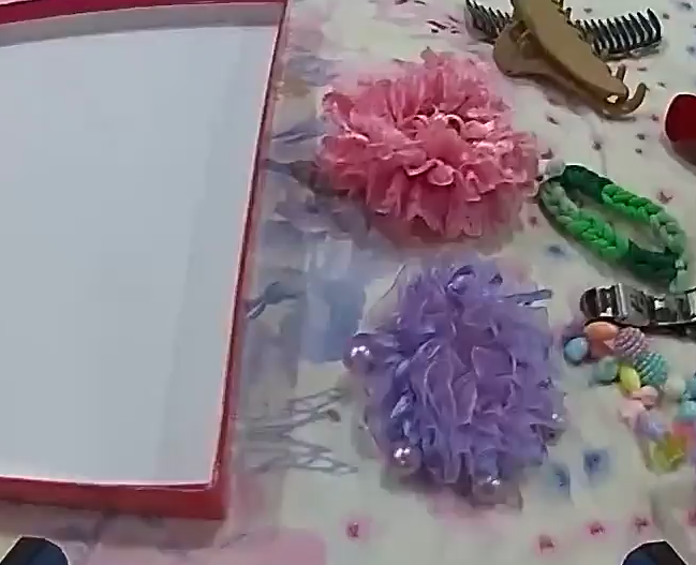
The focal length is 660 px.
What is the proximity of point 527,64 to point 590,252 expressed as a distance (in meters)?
0.132

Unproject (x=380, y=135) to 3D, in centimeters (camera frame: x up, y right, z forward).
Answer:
(5.8, 1.3, 25.8)

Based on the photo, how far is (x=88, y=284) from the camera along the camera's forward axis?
0.819 ft

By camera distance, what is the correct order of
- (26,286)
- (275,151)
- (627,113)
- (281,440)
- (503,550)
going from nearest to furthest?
1. (503,550)
2. (281,440)
3. (26,286)
4. (275,151)
5. (627,113)

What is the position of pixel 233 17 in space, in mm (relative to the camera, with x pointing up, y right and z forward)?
(156, -66, 362)

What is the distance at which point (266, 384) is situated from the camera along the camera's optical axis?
0.227 metres

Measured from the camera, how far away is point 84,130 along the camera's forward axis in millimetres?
307

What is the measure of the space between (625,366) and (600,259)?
0.186ft

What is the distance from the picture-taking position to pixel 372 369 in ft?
0.690

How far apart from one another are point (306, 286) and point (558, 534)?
13.0 cm

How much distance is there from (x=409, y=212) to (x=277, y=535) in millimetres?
131

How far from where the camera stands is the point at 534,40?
347 mm

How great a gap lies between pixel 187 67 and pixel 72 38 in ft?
0.294

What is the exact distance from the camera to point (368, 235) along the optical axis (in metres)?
0.272

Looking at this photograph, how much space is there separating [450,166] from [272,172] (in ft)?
0.275

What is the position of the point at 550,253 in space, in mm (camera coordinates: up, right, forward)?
(14, 87, 278)

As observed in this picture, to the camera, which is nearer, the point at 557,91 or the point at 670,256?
the point at 670,256

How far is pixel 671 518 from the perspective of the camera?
20.4cm

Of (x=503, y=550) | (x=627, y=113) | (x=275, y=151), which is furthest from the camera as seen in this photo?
(x=627, y=113)

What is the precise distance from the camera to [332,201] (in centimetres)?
28.3

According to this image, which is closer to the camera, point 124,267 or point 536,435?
point 536,435

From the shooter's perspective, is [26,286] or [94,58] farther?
[94,58]

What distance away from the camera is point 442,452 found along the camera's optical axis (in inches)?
7.58
